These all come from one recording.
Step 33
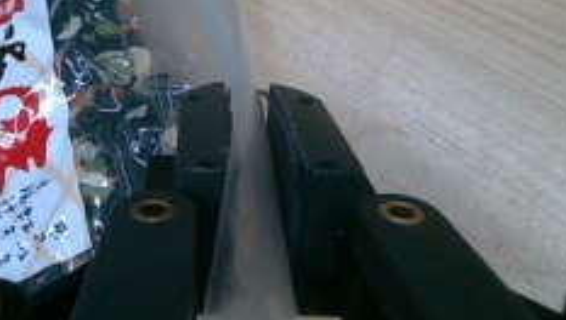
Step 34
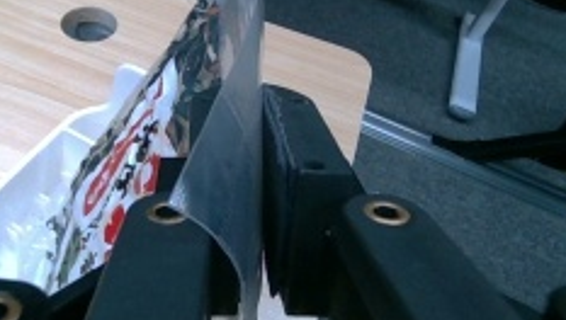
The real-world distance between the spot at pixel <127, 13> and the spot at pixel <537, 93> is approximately 138.6 cm.
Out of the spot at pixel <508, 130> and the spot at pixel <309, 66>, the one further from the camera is the spot at pixel <508, 130>.
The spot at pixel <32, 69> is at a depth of 39.1 cm.
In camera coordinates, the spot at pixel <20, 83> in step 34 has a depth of 37.9 cm.
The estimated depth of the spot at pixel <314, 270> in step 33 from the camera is 8.2 cm.
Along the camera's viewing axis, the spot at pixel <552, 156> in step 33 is 13.1 cm out.
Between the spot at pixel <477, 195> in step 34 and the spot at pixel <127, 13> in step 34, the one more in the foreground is the spot at pixel <127, 13> in step 34.
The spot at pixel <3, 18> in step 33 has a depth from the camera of 16.0 cm.
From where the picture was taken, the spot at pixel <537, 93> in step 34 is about 156.4 cm away.
